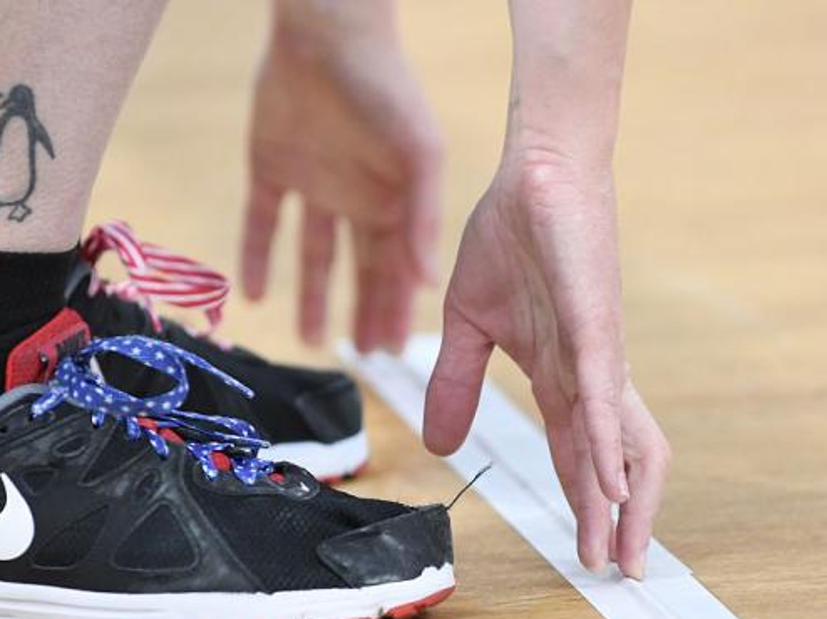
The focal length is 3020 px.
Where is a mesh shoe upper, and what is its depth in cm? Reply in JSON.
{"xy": [66, 494], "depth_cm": 116.6}
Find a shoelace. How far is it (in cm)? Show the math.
Location: (159, 407)
Edge pixels: (59, 362), (272, 464)
Size in pixels = √((272 - 59)² + (464 - 362)²) = 236 px
Actual size ≈ 9.3 cm
Depth = focal length × actual size / size in pixels = 3020 × 9.3 / 236 = 119.0 cm
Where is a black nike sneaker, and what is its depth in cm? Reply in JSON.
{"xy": [66, 521], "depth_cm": 116.3}
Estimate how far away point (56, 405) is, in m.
1.172
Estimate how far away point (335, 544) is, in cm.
116.2
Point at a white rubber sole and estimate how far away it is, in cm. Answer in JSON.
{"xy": [30, 606], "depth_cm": 117.0}
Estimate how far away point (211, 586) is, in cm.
115.9
